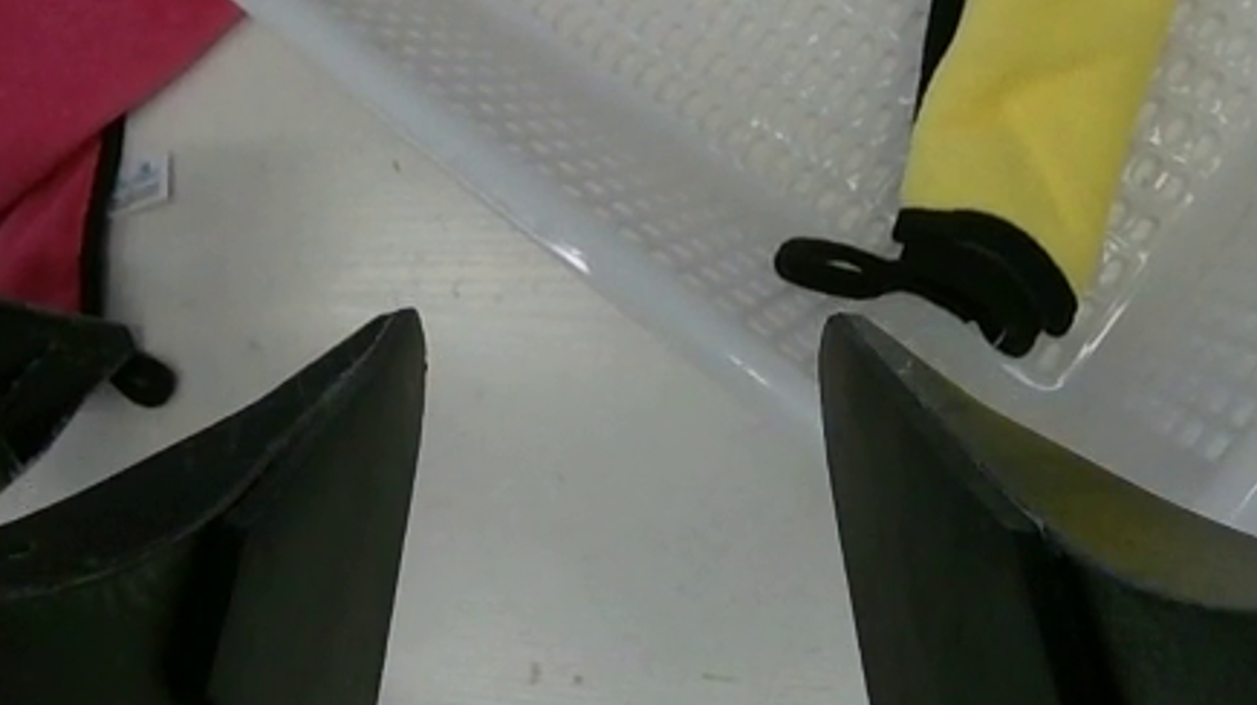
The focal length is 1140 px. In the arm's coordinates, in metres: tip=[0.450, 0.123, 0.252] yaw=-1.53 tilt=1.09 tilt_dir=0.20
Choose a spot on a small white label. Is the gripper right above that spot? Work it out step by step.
Small white label: at (140, 186)
Where the gripper would land: (783, 377)
Error right in the picture ≈ -0.272 m
Error up in the picture ≈ 0.081 m
Picture right, in the arm's axes = (cos(yaw), sin(yaw)) = (cos(-1.53), sin(-1.53)) = (0.041, -0.999)
Picture up, in the arm's axes = (-sin(yaw), cos(yaw)) = (0.999, 0.041)
Move = error right × picture right + error up × picture up = -0.272 × (0.041, -0.999) + 0.081 × (0.999, 0.041) = (0.070, 0.275) m
Goal = tip + move = (0.450, 0.123) + (0.070, 0.275) = (0.520, 0.398) m
Distance to move = √(0.070² + 0.275²) = 0.284 m
Lined up (within 0.02 m)? 0.284 ≥ 0.02, so no
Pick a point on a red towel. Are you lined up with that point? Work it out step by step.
Red towel: at (59, 39)
Where the gripper would land: (783, 377)
Error right in the picture ≈ -0.310 m
Error up in the picture ≈ 0.143 m
Picture right, in the arm's axes = (cos(yaw), sin(yaw)) = (cos(-1.53), sin(-1.53)) = (0.041, -0.999)
Picture up, in the arm's axes = (-sin(yaw), cos(yaw)) = (0.999, 0.041)
Move = error right × picture right + error up × picture up = -0.310 × (0.041, -0.999) + 0.143 × (0.999, 0.041) = (0.130, 0.316) m
Goal = tip + move = (0.450, 0.123) + (0.130, 0.316) = (0.580, 0.439) m
Distance to move = √(0.130² + 0.316²) = 0.342 m
Lined up (within 0.02 m)? 0.342 ≥ 0.02, so no
